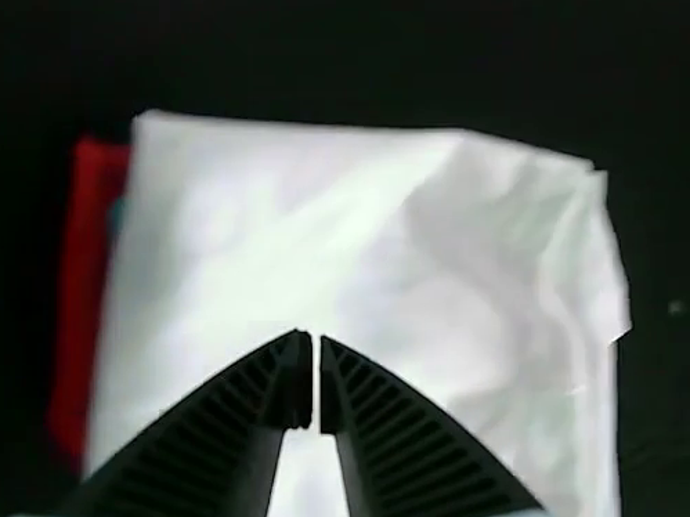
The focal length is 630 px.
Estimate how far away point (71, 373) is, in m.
0.252
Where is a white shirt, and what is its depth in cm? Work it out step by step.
Location: (378, 256)
Edges: (110, 275), (612, 354)
Apparent size = sqrt((612 - 110)**2 + (354 - 275)**2) = 508 px
Real size ~ 23.3 cm
Depth = focal length * real size / apparent size = 630 * 23.3 / 508 = 28.9 cm
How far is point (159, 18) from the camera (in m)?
0.318
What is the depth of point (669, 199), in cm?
33.9
